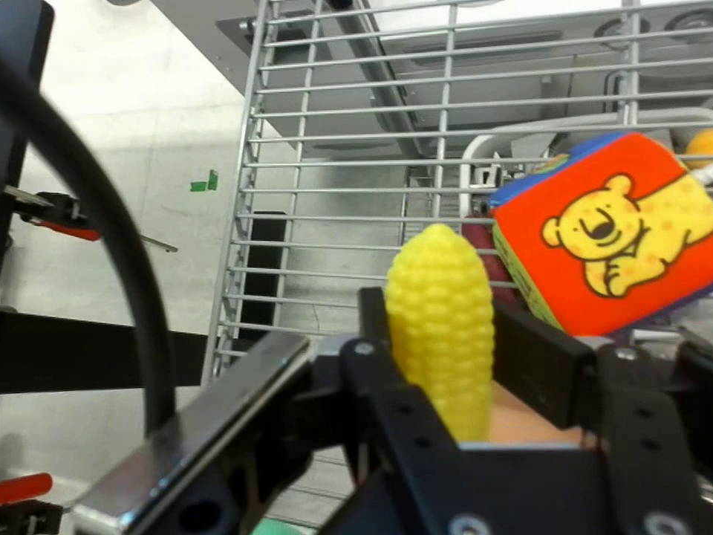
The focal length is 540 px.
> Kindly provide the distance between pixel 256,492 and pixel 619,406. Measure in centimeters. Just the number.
7
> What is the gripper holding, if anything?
A yellow toy corn cob
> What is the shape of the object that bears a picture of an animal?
The object is shaped like a cube.
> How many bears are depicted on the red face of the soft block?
One bear is depicted on the red face.
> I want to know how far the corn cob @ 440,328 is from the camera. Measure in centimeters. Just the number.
15
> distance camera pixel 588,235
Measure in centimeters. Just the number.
25
